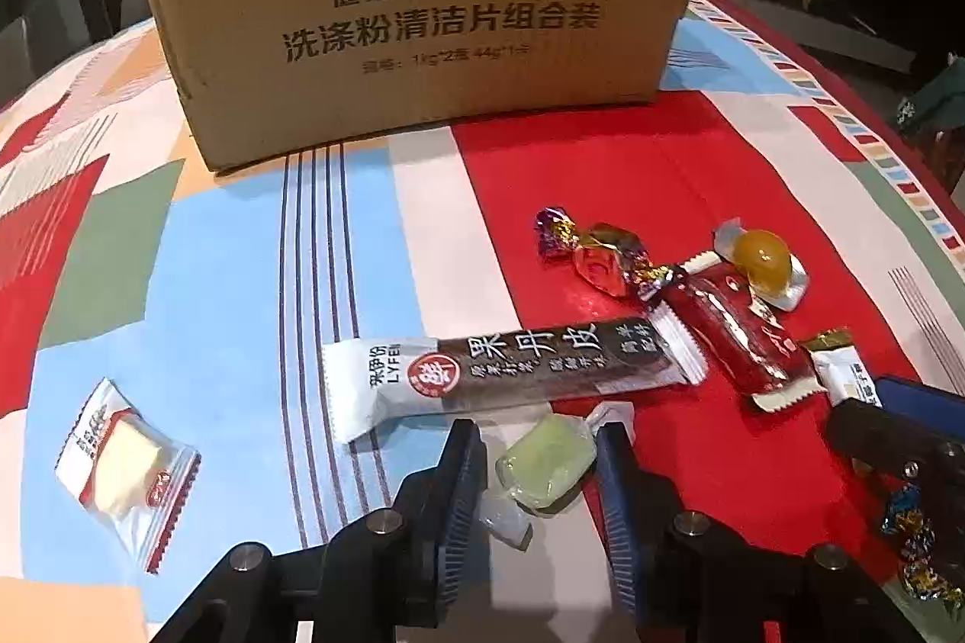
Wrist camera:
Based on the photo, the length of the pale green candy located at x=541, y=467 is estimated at 1.1 inches.
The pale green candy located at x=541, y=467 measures 0.7 inches across.
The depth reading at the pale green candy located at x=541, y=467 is 4.6 inches.
